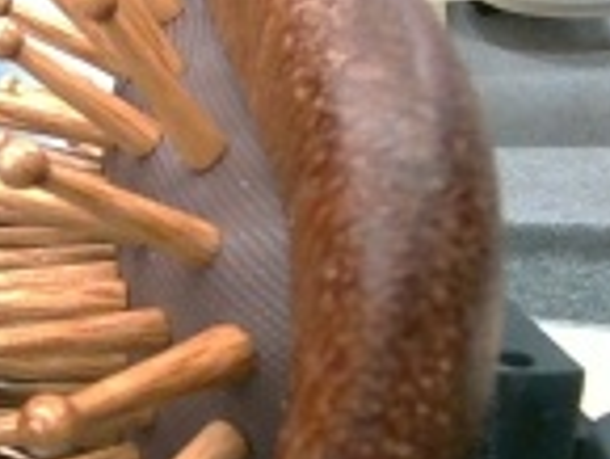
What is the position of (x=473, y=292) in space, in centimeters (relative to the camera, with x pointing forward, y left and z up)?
(6.5, -1.1, -0.4)

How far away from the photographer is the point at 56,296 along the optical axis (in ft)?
0.300

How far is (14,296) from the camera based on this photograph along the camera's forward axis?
0.090m

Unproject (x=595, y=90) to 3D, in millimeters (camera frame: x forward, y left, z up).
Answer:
(1725, -476, 237)

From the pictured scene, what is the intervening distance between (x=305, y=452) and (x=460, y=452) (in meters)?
0.010

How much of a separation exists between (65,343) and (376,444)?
0.119 ft

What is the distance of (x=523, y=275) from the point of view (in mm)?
1372

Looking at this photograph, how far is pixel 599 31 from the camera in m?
1.883

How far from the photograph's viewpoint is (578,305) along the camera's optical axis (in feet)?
4.304

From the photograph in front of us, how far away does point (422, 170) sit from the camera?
6.4cm

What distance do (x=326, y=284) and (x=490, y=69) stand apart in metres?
1.836

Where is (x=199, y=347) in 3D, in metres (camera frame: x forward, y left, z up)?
(0.081, 0.009, -0.010)

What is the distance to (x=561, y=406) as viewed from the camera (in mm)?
87

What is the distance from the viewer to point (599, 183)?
1.509 metres

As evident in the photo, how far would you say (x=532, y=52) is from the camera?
6.116ft
